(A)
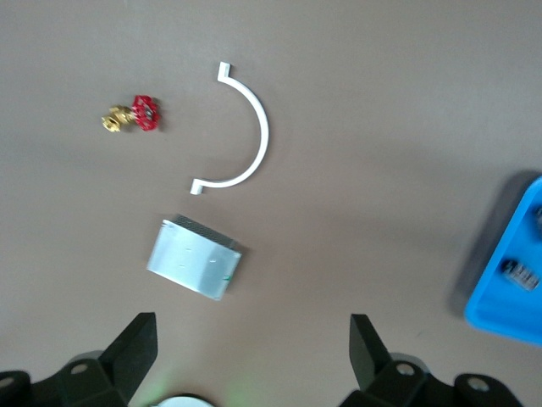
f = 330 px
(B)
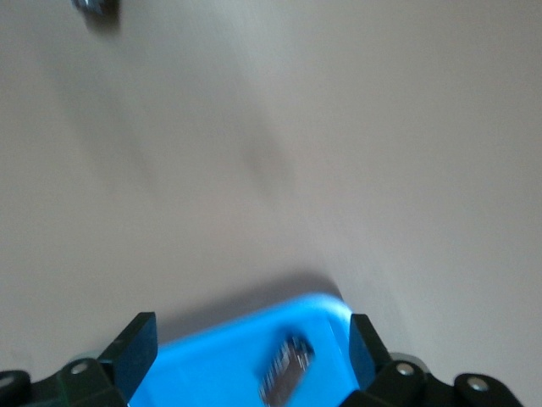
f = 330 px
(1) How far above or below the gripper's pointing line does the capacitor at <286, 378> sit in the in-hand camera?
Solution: 100 mm down
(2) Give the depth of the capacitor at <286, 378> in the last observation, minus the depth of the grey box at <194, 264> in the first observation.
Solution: -242 mm
